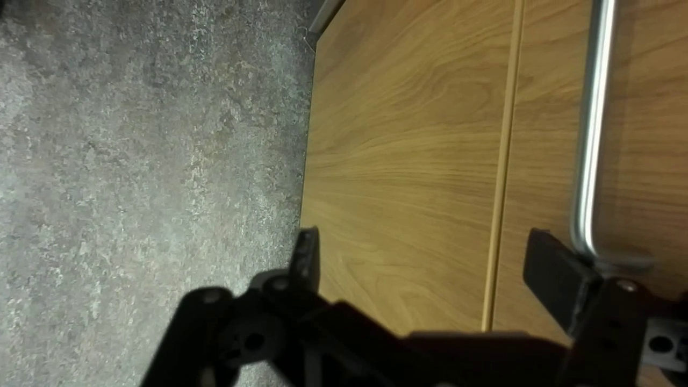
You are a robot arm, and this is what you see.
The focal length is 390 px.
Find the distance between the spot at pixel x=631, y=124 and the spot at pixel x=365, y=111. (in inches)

12.7 inches

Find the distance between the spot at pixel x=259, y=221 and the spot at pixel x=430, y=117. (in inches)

23.4 inches

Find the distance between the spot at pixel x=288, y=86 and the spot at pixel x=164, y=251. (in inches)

16.5 inches

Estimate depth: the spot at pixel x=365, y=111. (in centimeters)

45.5 centimeters

